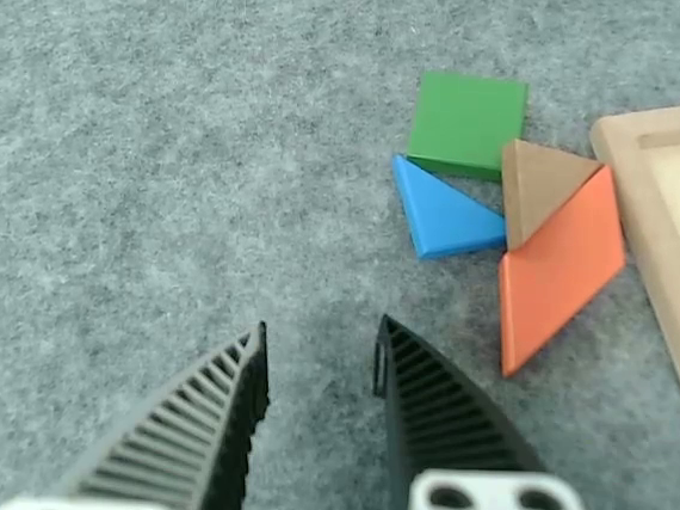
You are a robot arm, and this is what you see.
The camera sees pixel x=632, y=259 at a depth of 161 mm.
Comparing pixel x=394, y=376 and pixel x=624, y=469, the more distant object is pixel x=624, y=469.
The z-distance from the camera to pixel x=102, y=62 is 187 mm.
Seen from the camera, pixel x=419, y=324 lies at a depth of 153 mm.
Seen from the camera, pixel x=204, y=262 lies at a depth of 156 mm.
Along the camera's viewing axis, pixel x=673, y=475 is 140 mm out.
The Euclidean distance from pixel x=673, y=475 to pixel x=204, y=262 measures 134 mm.
